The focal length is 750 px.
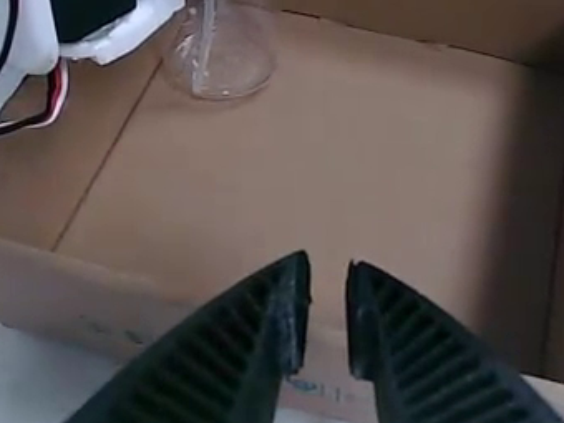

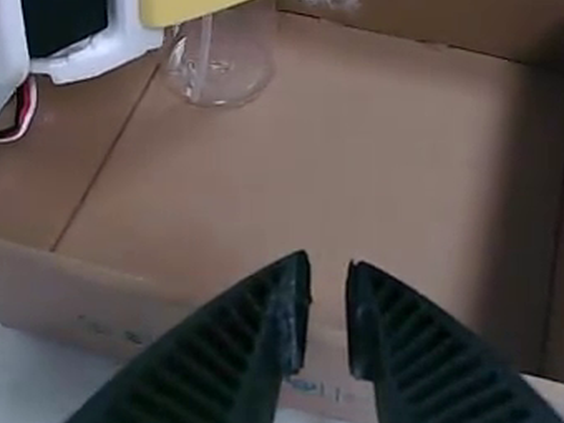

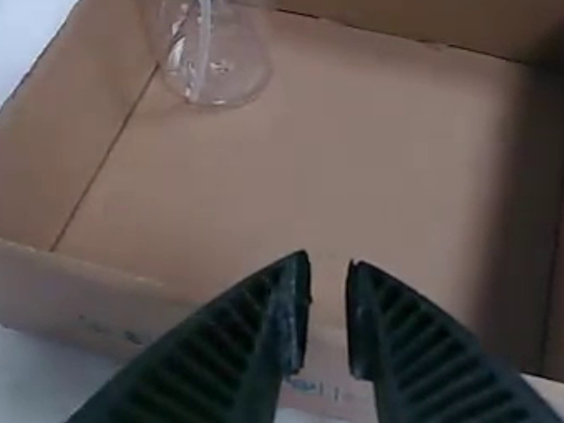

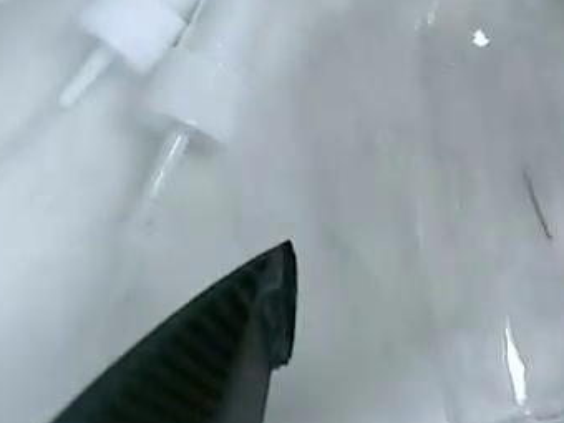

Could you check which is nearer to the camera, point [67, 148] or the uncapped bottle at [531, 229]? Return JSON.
{"answer": "uncapped bottle at [531, 229]"}
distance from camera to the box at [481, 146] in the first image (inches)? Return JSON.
{"answer_in": 10}
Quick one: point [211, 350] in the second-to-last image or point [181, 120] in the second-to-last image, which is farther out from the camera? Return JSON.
{"answer": "point [181, 120] in the second-to-last image"}
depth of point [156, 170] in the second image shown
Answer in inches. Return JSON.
{"answer_in": 10}
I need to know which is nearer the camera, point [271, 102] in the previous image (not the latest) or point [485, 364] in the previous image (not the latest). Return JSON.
{"answer": "point [485, 364] in the previous image (not the latest)"}
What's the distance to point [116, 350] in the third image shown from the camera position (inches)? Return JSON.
{"answer_in": 9}
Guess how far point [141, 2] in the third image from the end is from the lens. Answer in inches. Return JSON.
{"answer_in": 7}
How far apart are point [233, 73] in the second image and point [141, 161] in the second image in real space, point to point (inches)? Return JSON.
{"answer_in": 2}
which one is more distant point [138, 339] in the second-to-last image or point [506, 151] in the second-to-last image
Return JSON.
{"answer": "point [506, 151] in the second-to-last image"}
